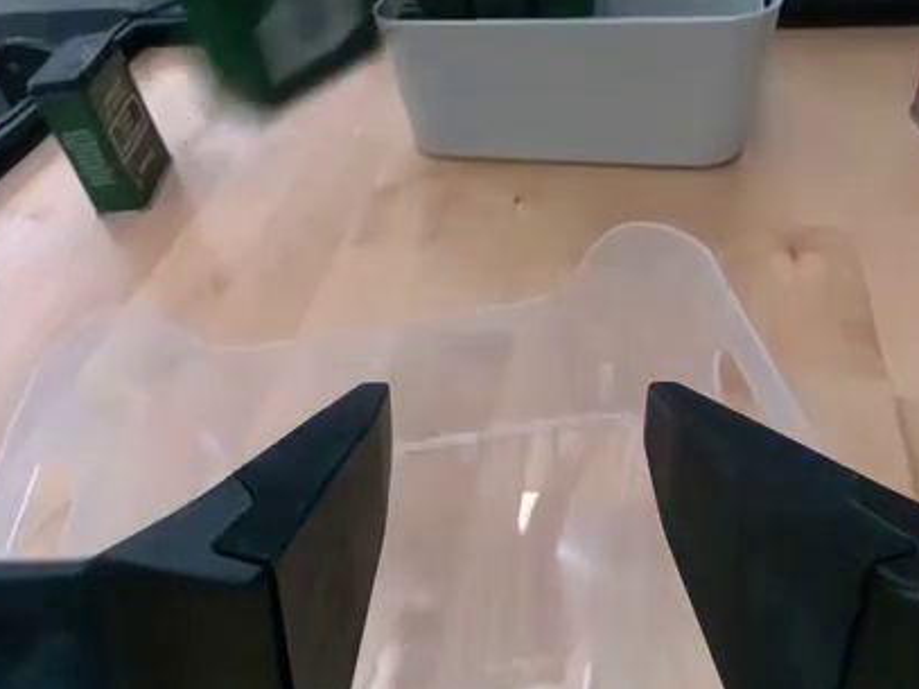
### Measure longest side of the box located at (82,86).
around 8.9 centimetres

